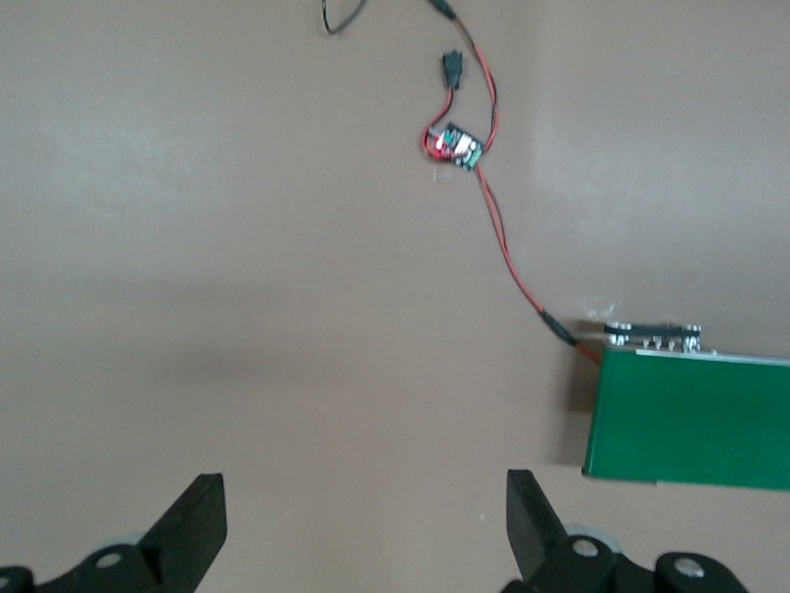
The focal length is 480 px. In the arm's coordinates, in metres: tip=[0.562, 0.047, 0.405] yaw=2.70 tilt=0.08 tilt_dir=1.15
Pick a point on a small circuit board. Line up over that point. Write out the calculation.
Small circuit board: pixel (457, 147)
Going straight down, the gripper lands at: (389, 296)
Offset right in the picture ~ 0.081 m
Offset up in the picture ~ 0.170 m
Picture right, in the arm's axes = (cos(yaw), sin(yaw)) = (cos(2.70), sin(2.70)) = (-0.904, 0.427)
Picture up, in the arm's axes = (-sin(yaw), cos(yaw)) = (-0.427, -0.904)
Move = offset right * picture right + offset up * picture up = 0.081 * (-0.904, 0.427) + 0.170 * (-0.427, -0.904) = (-0.146, -0.119) m
New position = tip + move = (0.562, 0.047) + (-0.146, -0.119) = (0.416, -0.072) m
Length of the move = sqrt((-0.146)**2 + (-0.119)**2) = 0.188 m
Lined up before the move (within 0.02 m)? 0.188 >= 0.02, so no
